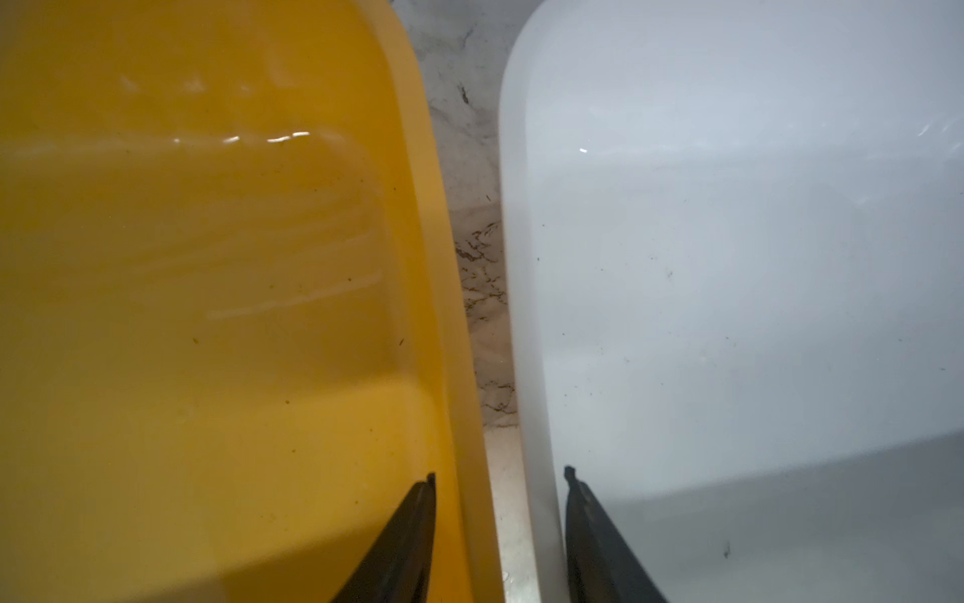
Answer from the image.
Relative to the end effector, the yellow tray located at [239, 386] falls on the left.
Looking down the gripper's axis, the fingertips are behind the yellow tray located at [239, 386] by 0.046 m.
